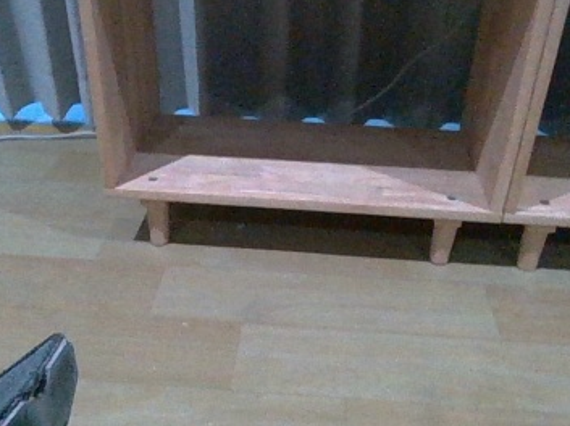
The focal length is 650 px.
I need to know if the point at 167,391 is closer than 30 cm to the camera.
nope
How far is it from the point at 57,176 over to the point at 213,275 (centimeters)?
42.0
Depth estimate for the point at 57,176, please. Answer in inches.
47.1
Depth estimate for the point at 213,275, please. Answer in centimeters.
97.6
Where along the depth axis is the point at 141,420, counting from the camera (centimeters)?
73.9
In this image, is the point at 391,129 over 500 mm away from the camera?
yep
